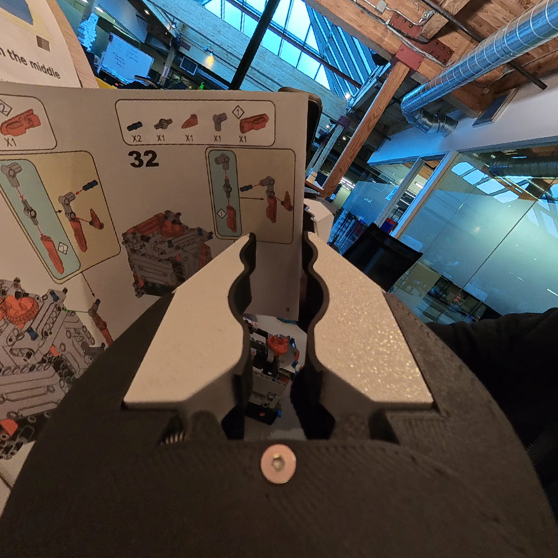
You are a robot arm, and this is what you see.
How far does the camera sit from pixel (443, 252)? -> 3222 millimeters
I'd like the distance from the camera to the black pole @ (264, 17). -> 1302 millimeters
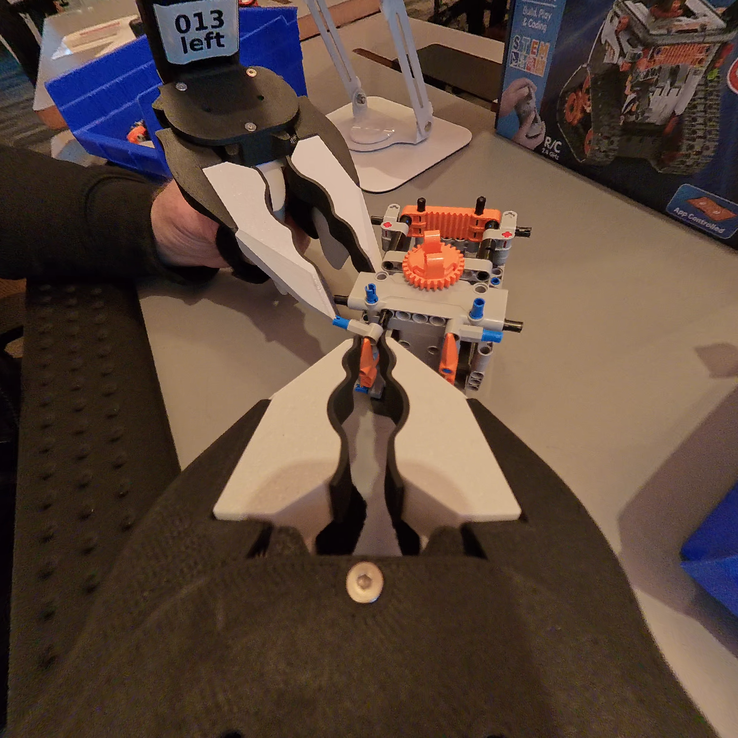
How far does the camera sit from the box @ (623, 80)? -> 255 millimeters
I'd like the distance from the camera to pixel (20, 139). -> 2736 millimeters
